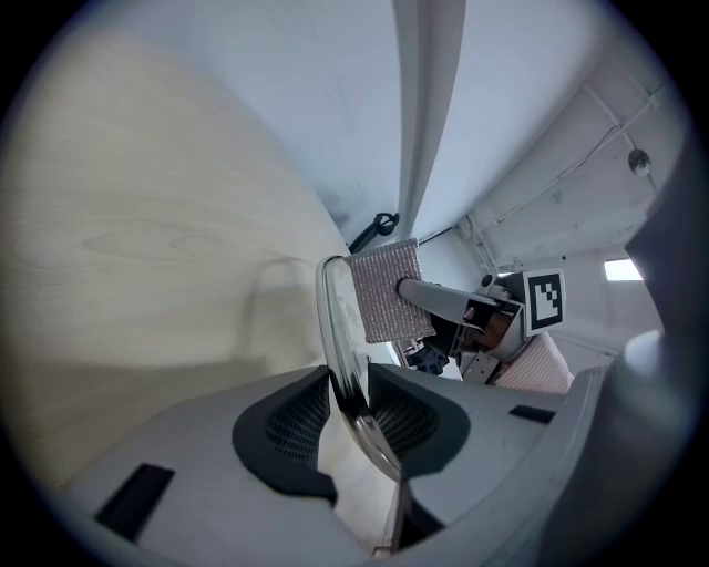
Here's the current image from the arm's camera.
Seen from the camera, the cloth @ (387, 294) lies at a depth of 20 centimeters.
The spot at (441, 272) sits 360 centimeters from the camera.
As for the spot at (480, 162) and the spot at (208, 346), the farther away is the spot at (480, 162).
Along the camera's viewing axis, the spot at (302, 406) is 7 centimeters out.
